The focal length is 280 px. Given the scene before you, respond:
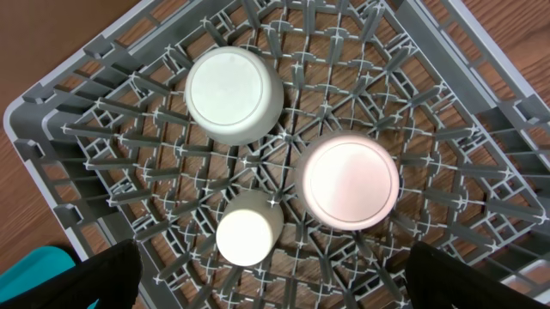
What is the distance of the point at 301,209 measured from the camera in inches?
14.88

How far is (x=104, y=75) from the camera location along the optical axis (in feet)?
1.224

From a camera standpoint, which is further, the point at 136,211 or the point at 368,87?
the point at 136,211

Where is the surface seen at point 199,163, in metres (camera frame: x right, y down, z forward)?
(-0.104, 0.015, 0.400)

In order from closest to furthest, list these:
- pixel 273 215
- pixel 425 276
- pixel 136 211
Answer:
pixel 425 276
pixel 273 215
pixel 136 211

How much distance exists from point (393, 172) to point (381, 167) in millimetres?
13

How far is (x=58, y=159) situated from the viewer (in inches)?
14.16

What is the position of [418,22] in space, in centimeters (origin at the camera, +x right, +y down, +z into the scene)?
(17.3, -15.5, 32.9)

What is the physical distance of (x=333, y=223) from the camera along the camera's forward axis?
11.34 inches

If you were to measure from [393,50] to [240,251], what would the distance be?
1.027ft

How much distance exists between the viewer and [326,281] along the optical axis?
0.337 m

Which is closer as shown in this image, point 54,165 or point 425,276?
point 425,276

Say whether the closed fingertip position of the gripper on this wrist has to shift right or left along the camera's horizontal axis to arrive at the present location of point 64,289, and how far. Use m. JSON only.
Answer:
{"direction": "left", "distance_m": 0.047}

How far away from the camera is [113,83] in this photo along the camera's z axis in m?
0.399

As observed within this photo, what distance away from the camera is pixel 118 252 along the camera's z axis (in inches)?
3.27

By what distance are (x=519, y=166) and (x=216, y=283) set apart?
42.2 centimetres

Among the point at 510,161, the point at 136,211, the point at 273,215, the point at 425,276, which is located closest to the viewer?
the point at 425,276

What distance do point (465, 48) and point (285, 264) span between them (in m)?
0.365

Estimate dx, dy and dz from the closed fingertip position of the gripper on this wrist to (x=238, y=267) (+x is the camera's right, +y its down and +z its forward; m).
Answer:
(-0.046, 0.118, 0.278)

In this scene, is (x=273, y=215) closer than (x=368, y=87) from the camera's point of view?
Yes

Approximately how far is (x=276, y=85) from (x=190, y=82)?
9.6cm

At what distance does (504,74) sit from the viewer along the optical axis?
269mm

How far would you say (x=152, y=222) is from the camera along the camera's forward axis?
39.9 centimetres

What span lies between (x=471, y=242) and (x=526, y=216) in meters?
0.064

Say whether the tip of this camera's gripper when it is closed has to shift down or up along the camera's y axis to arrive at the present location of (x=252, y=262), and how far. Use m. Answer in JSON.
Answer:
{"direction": "down", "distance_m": 0.072}

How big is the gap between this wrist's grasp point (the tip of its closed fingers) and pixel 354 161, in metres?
0.210

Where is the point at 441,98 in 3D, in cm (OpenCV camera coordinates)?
(22.0, -7.2, 36.2)
